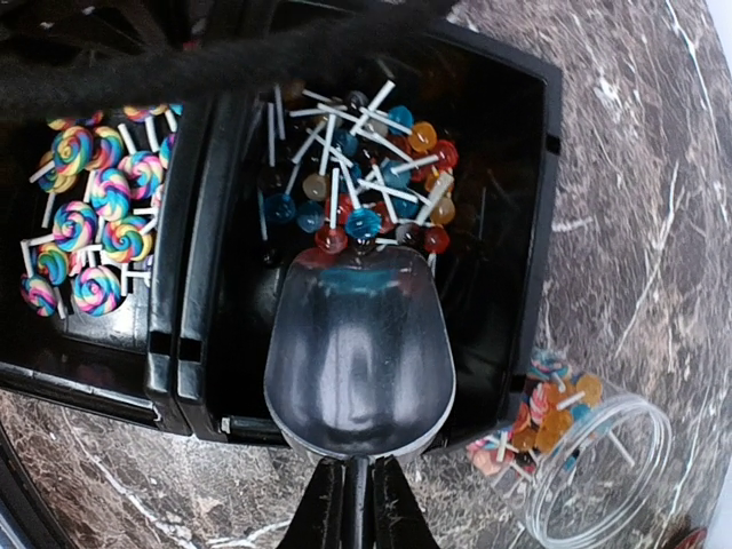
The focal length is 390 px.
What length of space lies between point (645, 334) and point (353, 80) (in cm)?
28.0

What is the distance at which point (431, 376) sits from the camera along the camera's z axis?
0.125 m

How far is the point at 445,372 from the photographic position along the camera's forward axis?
123 mm

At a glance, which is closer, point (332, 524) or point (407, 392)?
point (332, 524)

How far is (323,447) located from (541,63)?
15.2cm

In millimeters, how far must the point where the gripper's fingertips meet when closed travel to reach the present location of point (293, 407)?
30

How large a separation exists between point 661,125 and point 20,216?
0.430 metres

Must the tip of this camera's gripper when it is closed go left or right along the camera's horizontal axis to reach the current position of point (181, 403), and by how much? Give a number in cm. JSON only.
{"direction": "left", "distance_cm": 5.5}

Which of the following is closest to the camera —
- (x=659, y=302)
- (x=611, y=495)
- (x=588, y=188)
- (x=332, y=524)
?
(x=332, y=524)

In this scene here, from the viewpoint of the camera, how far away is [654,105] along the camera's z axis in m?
0.226

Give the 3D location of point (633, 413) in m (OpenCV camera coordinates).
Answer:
(0.123, 0.061, 0.136)

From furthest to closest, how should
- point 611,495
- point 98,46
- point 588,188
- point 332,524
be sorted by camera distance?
point 611,495 > point 588,188 > point 98,46 > point 332,524

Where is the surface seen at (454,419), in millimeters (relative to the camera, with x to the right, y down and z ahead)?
(43, 63, 160)

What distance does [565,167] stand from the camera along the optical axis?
0.216 metres

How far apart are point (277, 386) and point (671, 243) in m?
0.312

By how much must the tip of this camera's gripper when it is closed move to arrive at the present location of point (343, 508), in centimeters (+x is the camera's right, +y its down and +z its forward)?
(-0.3, -0.5, -2.5)

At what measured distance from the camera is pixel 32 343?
148 millimetres

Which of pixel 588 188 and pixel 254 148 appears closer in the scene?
pixel 254 148

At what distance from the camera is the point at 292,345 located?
133 millimetres

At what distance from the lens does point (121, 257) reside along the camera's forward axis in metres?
0.163

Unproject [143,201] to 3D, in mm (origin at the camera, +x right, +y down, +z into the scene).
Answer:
(-101, -35, 167)

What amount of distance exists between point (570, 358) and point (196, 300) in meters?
0.235

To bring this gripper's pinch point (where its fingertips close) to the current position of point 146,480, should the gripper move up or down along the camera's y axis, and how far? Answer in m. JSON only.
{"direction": "down", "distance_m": 0.073}

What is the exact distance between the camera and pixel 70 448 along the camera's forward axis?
0.594ft

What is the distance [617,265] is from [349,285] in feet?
0.657

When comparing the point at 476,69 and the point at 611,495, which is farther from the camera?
the point at 611,495

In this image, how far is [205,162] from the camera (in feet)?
0.342
